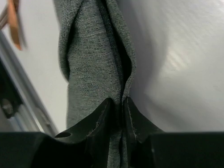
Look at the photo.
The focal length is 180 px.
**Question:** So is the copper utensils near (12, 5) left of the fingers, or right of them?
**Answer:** left

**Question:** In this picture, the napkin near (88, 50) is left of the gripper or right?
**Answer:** left

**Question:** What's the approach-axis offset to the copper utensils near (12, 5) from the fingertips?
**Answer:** 0.156 m

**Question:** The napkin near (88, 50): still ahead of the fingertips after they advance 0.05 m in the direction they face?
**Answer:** no

